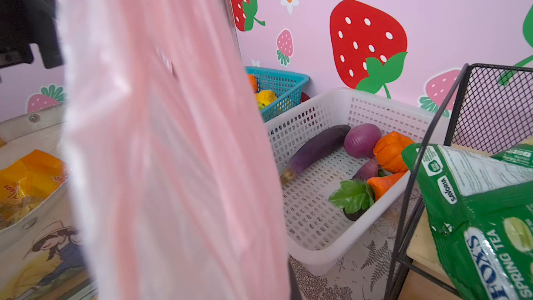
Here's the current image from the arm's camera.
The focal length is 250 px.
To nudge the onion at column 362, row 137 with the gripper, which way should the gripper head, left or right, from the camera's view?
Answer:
Right.
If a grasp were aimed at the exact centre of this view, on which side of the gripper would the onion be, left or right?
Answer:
Right.
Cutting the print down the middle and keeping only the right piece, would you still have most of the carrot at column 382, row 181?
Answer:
Yes.
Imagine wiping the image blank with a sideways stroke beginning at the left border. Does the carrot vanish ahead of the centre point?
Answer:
No.
